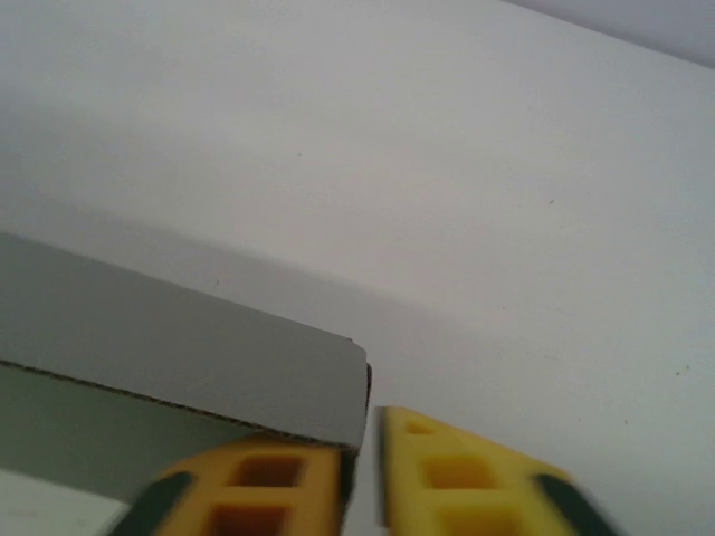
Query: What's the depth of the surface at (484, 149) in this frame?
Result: I'd estimate 321 mm.
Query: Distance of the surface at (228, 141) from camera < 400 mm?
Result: yes
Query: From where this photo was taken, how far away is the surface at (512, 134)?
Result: About 336 mm from the camera.
